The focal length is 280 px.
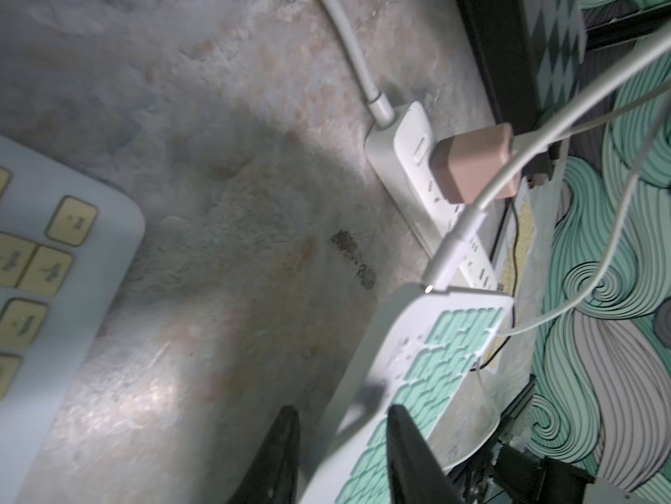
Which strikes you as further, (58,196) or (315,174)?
(315,174)

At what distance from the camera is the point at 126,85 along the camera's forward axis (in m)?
0.104

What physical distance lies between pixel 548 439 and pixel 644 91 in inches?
29.52

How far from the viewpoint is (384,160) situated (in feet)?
0.609

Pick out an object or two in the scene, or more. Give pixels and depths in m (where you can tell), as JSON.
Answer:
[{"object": "pink adapter", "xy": [474, 164], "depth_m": 0.176}, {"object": "white power strip", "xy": [406, 144], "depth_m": 0.180}, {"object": "white plug", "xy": [452, 253]}]

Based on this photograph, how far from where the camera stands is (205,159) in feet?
0.406

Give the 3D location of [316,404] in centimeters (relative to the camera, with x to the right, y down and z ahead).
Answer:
(-1.2, 9.3, 18.3)

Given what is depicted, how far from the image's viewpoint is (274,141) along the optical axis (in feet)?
0.471

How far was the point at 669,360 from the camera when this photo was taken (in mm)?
534

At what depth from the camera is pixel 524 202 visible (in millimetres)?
408

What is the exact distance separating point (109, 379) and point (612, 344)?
0.851 metres

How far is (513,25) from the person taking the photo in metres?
0.237

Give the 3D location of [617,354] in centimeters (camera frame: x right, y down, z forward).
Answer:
(60.8, 20.6, 58.6)

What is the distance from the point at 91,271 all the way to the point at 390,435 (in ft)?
0.377

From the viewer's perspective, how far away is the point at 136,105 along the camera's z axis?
0.106m

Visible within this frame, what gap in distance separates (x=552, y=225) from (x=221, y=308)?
69.0 centimetres

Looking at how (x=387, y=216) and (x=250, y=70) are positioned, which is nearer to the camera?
(x=250, y=70)

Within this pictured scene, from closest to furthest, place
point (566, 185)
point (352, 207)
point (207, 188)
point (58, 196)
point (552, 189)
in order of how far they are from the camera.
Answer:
point (58, 196) → point (207, 188) → point (352, 207) → point (552, 189) → point (566, 185)
